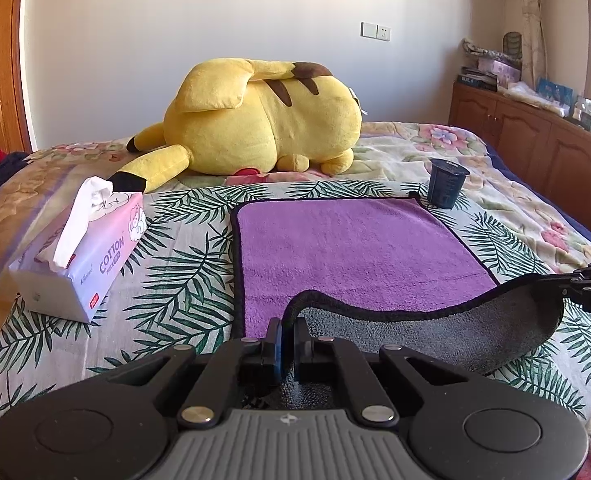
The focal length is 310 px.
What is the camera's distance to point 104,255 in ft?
0.759

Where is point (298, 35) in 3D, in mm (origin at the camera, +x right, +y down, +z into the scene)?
(18, -995, 1237)

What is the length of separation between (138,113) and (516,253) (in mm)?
1565

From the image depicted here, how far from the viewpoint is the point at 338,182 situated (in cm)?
47.6

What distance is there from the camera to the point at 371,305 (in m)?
0.252

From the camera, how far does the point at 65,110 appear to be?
113.5 cm

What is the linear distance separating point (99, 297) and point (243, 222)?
183mm

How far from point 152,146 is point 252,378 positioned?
2.073 feet

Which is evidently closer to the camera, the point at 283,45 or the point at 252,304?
the point at 252,304

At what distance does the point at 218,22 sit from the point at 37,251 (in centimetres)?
139.0

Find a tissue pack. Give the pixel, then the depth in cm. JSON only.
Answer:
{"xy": [82, 253], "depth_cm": 20.4}

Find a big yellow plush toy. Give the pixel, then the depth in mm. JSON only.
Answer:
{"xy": [263, 118], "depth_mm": 501}

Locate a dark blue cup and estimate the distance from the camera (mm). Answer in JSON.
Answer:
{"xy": [445, 183], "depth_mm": 419}

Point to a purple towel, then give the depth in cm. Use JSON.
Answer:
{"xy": [353, 253], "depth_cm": 31.3}

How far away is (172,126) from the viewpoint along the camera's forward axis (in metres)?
0.467

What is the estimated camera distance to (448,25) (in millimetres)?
1277

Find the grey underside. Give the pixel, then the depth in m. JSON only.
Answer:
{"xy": [431, 335], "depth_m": 0.190}

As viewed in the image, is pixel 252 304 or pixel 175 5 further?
pixel 175 5

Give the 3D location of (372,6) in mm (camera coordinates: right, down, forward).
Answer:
(399, -1208, 1192)

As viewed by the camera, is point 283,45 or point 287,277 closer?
point 287,277

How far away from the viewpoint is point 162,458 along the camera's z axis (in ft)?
0.137

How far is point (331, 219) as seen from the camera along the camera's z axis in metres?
0.372
